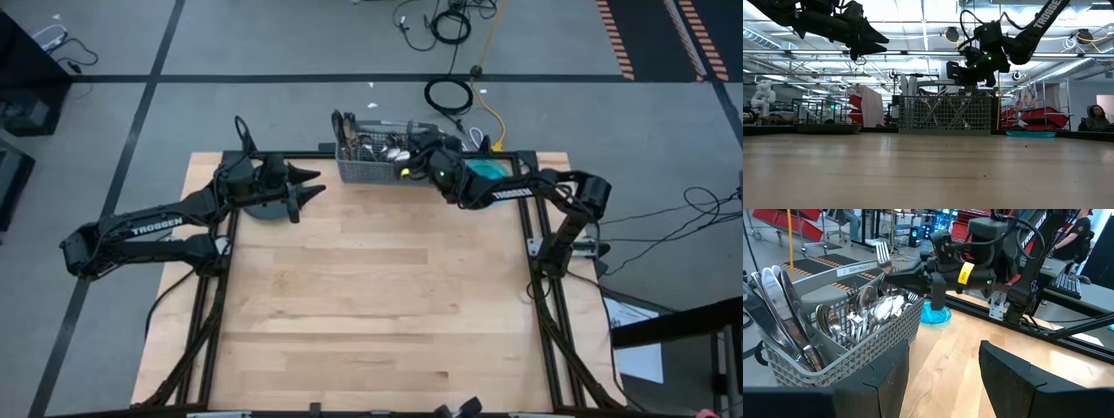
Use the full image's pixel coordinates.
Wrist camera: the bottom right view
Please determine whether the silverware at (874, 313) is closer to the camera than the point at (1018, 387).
No.
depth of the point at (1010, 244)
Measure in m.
0.350m.
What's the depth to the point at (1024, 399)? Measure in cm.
6.5cm.
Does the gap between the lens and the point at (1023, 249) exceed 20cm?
Yes.
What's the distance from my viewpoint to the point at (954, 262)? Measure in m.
0.329m.
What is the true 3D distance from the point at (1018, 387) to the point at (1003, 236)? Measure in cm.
29.6cm.
